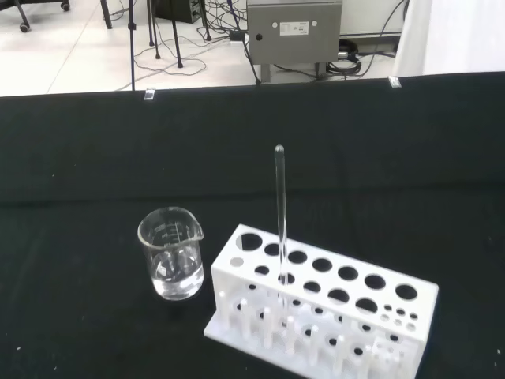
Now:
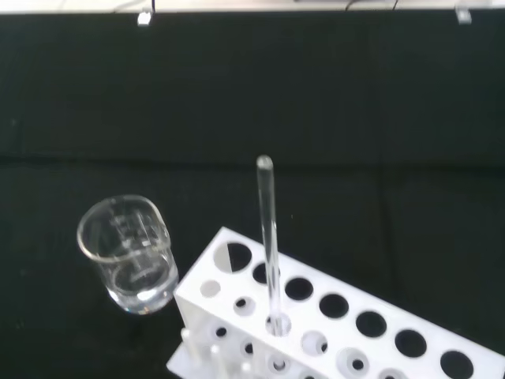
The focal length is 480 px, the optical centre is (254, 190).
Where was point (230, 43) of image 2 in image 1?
[219, 110]
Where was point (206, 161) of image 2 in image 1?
[212, 193]
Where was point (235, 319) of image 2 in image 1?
[257, 278]
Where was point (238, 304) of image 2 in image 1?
[257, 270]
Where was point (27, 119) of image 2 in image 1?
[65, 173]
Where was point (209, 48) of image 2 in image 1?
[204, 114]
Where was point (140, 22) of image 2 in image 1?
[146, 98]
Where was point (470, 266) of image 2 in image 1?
[415, 250]
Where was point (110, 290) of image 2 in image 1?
[155, 280]
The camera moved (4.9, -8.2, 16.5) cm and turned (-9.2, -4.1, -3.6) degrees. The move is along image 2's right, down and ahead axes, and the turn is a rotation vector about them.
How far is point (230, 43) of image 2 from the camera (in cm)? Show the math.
In image 1: (219, 110)
Lens distortion: small
Corrected for the turn = (219, 110) rotated by (9.2, 4.1, 3.6) degrees = (261, 27)
Shift in x = 261 - 230 = 31 px
Pixels from centre = 261 - 254 = 7 px
Depth = (focal length * move right - pixels from centre * move ahead) / shift = (480 * 4.9 - 7 * 16.5) / 31 = (2352 - 115.5) / 31 = 2236.5 / 31 = 72.1 cm
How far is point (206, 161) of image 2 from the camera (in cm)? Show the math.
In image 1: (212, 193)
Lens distortion: small
Corrected for the turn = (212, 193) rotated by (9.2, 4.1, 3.6) degrees = (249, 114)
Shift in y = 114 - 161 = -47 px
Pixels from centre = 114 - 190 = -76 px
Depth = (focal length * move down - pixels from centre * move ahead) / shift = (480 * (-8.2) - (-76) * 16.5) / (-47) = (-3936 - (-1254)) / (-47) = -2682 / (-47) = 57.1 cm
